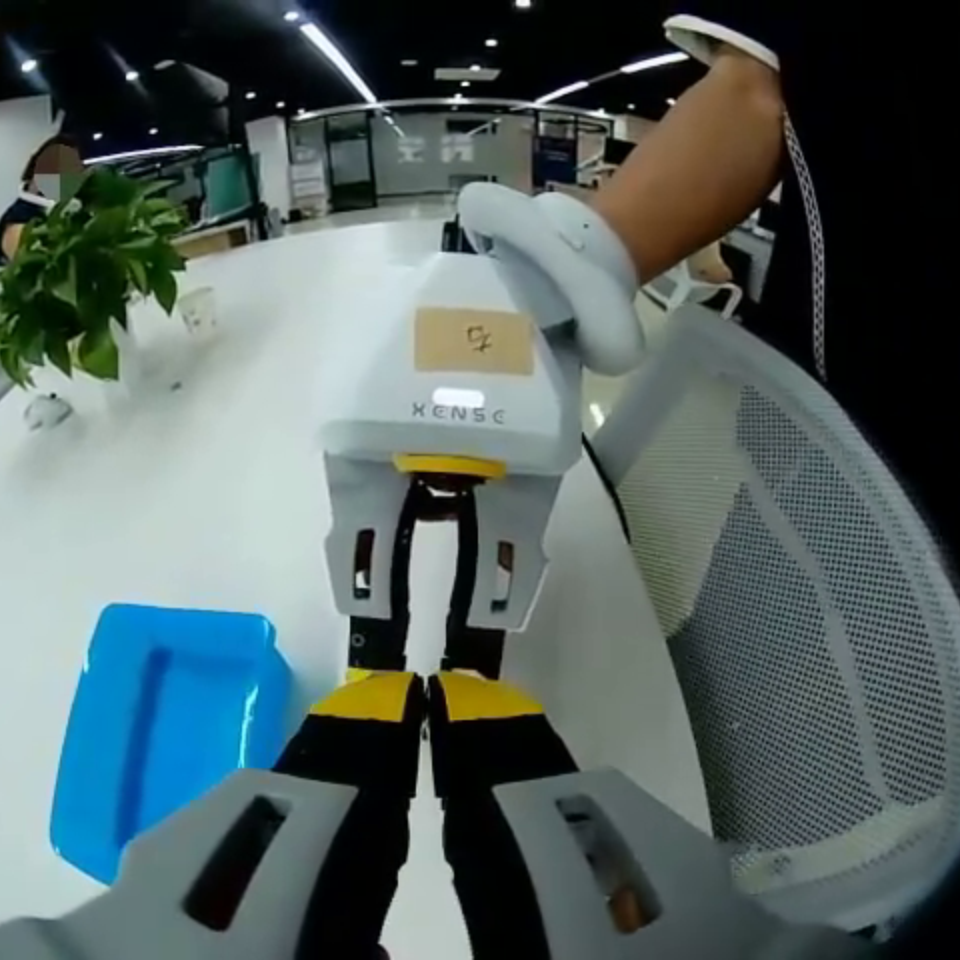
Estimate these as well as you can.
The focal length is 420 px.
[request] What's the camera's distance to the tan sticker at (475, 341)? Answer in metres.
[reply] 0.084 m
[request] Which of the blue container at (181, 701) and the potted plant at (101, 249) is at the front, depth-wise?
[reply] the blue container
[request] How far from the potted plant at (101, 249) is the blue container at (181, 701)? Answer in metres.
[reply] 0.478 m
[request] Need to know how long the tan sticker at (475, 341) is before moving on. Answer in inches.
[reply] 0.9 in
